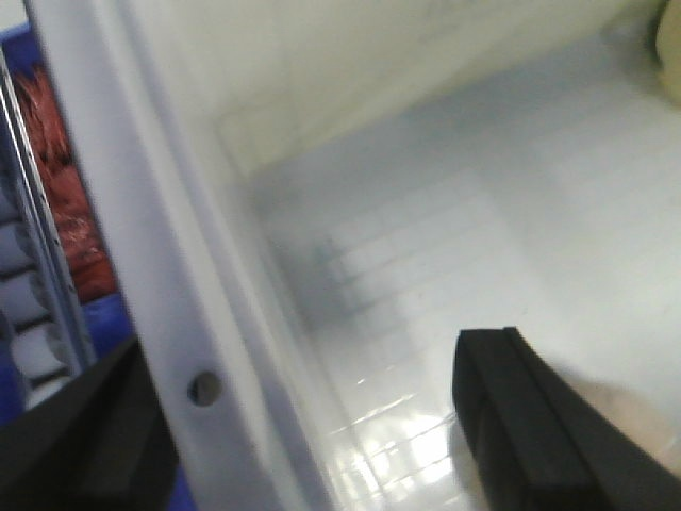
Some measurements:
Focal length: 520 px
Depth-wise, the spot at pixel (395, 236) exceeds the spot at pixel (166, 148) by 23 cm.
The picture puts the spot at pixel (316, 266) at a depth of 33 cm.
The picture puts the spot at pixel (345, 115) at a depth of 32 cm.
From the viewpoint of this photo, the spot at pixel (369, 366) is 31 cm away.
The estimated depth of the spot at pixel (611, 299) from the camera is 32 cm.
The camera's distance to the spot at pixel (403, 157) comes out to 35 cm.
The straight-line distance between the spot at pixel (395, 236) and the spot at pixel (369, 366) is 8 cm.
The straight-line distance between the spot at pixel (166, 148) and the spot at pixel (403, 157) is 26 cm.
